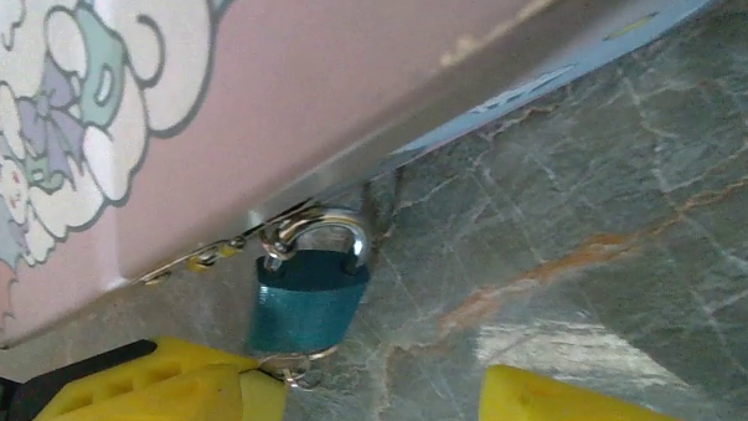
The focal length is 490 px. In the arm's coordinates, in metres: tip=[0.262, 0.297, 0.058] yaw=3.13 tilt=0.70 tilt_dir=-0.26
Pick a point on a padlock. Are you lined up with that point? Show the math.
Padlock: at (310, 289)
Spot straight below the gripper: (463, 308)
Error right in the picture ≈ -0.020 m
Error up in the picture ≈ 0.012 m
Picture right, in the arm's axes = (cos(yaw), sin(yaw)) = (cos(3.13), sin(3.13)) = (-1.000, 0.012)
Picture up, in the arm's axes = (-sin(yaw), cos(yaw)) = (-0.012, -1.000)
Move = error right * picture right + error up * picture up = -0.020 * (-1.000, 0.012) + 0.012 * (-0.012, -1.000) = (0.020, -0.012) m
Goal = tip + move = (0.262, 0.297) + (0.020, -0.012) = (0.282, 0.285) m
Length of the move = sqrt(0.020^2 + (-0.012)^2) = 0.023 m
Lined up (within 0.02 m)? 0.023 >= 0.02, so no
